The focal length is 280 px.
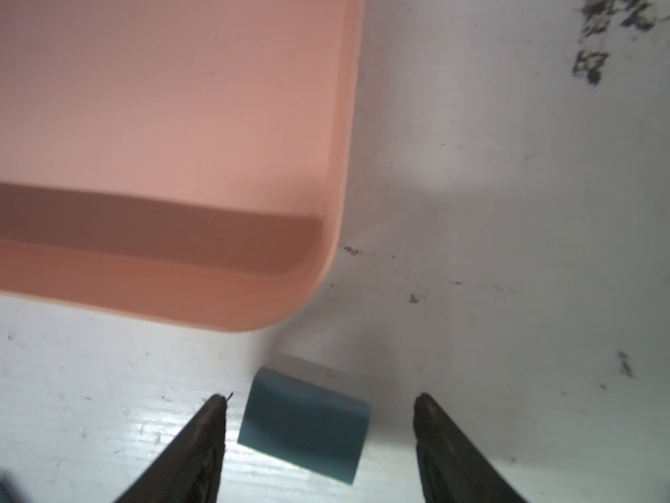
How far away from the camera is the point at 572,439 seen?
109mm

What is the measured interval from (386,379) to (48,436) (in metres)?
0.14

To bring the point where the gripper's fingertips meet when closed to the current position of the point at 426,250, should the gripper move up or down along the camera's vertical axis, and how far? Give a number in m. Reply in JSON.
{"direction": "up", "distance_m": 0.050}

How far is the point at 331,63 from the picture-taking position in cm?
10.7

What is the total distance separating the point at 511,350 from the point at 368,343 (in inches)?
2.10

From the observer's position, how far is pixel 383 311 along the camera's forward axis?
0.11 meters

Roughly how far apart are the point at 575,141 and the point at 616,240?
3.7cm

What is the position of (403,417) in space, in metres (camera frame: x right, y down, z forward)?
(0.026, 0.059, 0.110)

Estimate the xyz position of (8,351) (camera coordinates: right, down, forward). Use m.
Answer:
(-0.139, 0.040, 0.112)

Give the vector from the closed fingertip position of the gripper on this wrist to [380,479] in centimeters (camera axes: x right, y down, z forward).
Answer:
(2.2, 3.2, 1.5)

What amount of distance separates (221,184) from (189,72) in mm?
43

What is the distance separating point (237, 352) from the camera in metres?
0.11

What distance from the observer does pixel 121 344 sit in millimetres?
111

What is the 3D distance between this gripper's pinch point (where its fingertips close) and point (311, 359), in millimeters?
19

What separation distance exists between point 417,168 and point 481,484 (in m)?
0.09

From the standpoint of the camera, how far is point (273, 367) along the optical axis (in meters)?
0.11

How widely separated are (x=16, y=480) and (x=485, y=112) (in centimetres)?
23.7

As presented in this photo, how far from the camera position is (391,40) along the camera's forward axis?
10.9cm

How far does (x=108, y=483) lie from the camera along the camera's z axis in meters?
0.11

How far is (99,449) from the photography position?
112mm

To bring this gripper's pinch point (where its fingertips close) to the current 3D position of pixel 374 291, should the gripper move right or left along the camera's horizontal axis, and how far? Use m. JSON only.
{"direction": "right", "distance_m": 0.020}

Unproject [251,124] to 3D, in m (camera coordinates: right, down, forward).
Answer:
(-0.033, -0.046, 0.107)
